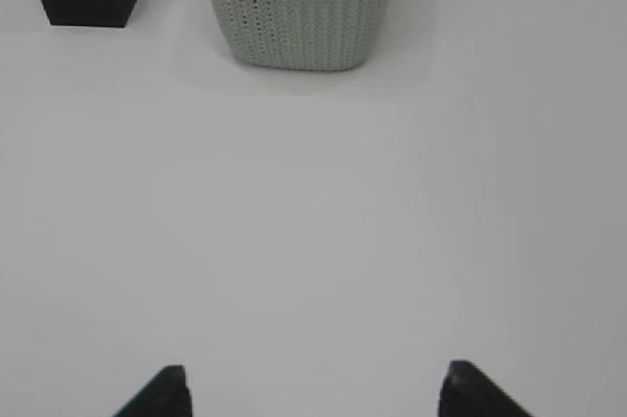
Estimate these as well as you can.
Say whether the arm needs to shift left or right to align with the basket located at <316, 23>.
right
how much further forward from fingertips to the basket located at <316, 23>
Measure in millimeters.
413
